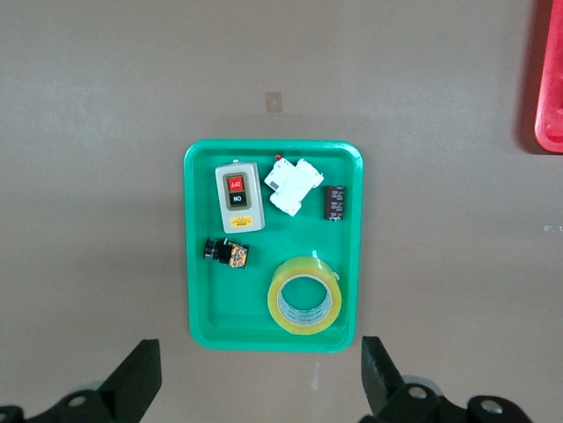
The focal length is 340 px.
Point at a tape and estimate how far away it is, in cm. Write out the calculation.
Position in the image: (300, 322)
Edges: (304, 256), (304, 334)
Size in the image = 334 − 256 = 78 px
Actual size ≈ 11.8 cm
Distance from the camera = focal length × actual size ÷ size in the image = 340 × 11.8 ÷ 78 = 51.4 cm
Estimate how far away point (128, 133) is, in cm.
52.3
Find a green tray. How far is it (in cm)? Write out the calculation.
Position in the image: (227, 306)
Edges: (270, 350), (274, 140)
Size in the image = √((274 − 270)² + (350 − 140)²) = 210 px
Actual size ≈ 33.1 cm
Distance from the camera = focal length × actual size ÷ size in the image = 340 × 33.1 ÷ 210 = 53.6 cm
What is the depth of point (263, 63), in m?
0.499
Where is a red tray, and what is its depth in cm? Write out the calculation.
Position in the image: (550, 103)
Edges: (548, 25), (548, 150)
Size in the image = 150 − 25 = 125 px
Actual size ≈ 16.8 cm
Distance from the camera = focal length × actual size ÷ size in the image = 340 × 16.8 ÷ 125 = 45.7 cm
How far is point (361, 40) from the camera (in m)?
0.489
